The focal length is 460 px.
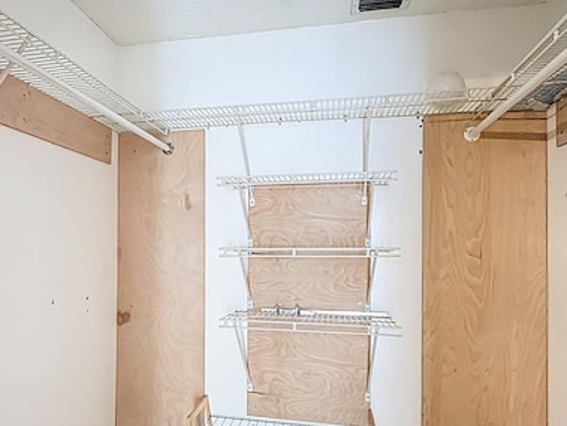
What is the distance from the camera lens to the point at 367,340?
7.65 ft

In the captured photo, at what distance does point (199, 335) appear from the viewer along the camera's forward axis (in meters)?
2.43

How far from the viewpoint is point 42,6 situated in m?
1.91

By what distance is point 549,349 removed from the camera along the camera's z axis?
224 centimetres

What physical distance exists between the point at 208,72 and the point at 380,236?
1273mm

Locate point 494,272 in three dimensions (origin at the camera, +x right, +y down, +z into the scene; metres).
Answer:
(0.97, 0.29, 2.31)

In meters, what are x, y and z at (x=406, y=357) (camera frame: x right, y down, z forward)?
(0.59, 0.73, 2.32)

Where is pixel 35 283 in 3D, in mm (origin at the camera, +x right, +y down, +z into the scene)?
(-1049, 295, 1773)

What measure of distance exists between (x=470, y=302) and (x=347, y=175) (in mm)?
839

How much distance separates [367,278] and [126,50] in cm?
184

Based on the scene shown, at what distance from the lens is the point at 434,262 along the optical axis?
234 centimetres

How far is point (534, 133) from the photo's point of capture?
2.36m

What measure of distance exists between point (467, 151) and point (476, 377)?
1.08m

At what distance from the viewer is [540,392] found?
2248mm

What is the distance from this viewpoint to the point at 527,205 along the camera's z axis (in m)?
2.33

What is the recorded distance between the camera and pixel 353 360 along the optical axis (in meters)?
2.32

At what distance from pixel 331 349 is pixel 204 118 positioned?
53.6 inches

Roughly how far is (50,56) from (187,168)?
3.35ft
